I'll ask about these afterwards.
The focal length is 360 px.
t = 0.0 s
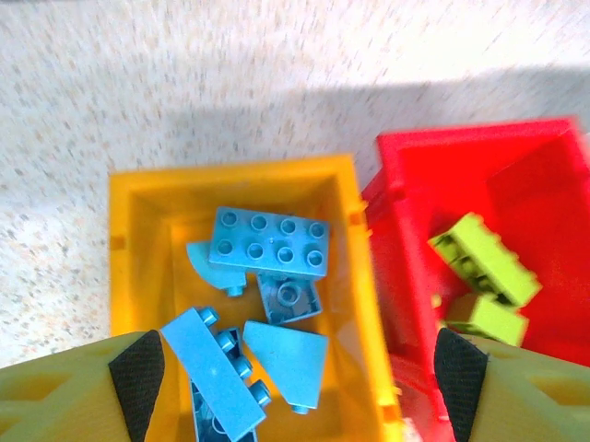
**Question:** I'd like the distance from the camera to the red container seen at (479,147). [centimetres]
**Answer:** 20.5

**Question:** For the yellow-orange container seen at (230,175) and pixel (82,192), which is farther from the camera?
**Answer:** pixel (82,192)

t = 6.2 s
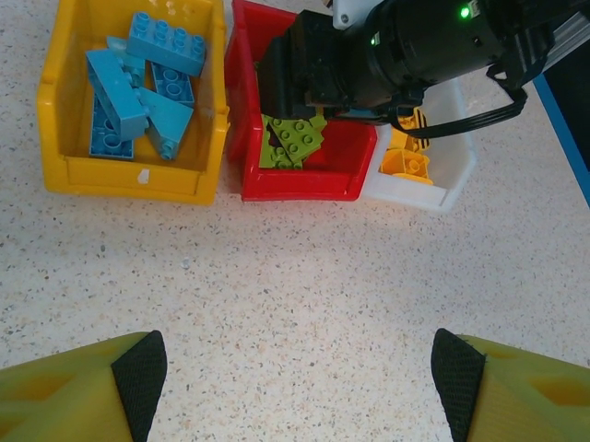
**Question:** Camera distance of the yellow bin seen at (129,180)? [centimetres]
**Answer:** 26.7

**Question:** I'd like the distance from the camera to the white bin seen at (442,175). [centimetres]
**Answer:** 40.8

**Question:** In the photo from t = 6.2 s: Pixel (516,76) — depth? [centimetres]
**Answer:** 17.8

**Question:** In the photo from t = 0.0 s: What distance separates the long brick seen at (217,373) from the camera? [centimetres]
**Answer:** 17.1

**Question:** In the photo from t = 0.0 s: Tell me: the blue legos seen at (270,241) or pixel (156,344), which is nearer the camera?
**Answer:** pixel (156,344)

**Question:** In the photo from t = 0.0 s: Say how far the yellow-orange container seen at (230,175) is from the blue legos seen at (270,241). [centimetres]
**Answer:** 4.2

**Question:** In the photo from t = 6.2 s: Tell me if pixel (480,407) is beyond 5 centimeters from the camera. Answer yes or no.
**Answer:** yes

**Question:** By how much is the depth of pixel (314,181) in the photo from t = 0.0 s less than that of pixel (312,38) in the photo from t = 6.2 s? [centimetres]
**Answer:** 4.9

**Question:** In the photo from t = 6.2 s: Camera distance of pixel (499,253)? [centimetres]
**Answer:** 45.7

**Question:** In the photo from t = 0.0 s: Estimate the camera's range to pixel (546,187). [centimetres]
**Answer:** 21.8

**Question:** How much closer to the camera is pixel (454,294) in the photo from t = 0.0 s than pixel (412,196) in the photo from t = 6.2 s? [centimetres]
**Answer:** 13.3

